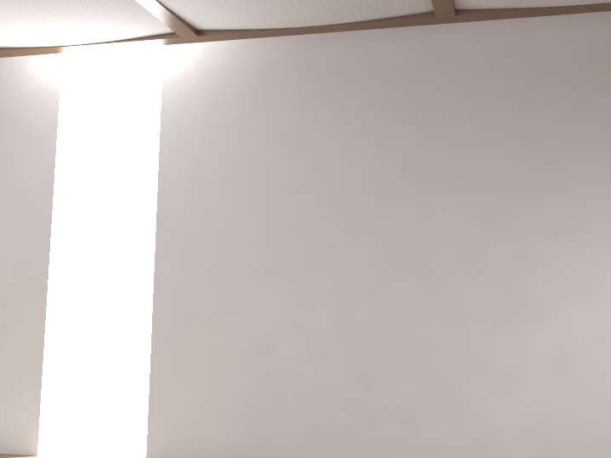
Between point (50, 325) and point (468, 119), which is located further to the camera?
point (50, 325)

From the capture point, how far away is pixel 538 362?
388 cm

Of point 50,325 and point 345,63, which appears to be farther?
point 50,325

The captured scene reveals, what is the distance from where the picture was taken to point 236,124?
443 centimetres

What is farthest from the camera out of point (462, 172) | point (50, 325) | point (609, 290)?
point (50, 325)

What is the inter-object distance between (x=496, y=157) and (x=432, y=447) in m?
1.57

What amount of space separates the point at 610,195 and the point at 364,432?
1792mm

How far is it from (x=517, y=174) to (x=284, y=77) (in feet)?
4.74

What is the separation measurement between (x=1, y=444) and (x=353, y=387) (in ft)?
7.19

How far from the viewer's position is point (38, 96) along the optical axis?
481 cm

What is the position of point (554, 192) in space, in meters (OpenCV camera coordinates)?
(1.31, -0.19, 3.93)

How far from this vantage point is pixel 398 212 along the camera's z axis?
4.14 m

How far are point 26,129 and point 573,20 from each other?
11.0 feet

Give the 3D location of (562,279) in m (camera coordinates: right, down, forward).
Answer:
(1.33, 0.26, 3.88)

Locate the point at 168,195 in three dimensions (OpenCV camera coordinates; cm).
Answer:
(-81, -20, 450)

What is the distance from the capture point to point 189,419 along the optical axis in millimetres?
4336

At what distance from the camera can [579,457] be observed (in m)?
3.79

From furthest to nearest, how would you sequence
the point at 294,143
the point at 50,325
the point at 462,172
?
the point at 50,325
the point at 294,143
the point at 462,172

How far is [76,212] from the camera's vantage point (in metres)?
4.95

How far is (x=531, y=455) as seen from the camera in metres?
3.85

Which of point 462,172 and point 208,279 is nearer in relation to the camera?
point 462,172

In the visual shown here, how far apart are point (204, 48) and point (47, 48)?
91cm

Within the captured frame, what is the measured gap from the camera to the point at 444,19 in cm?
380
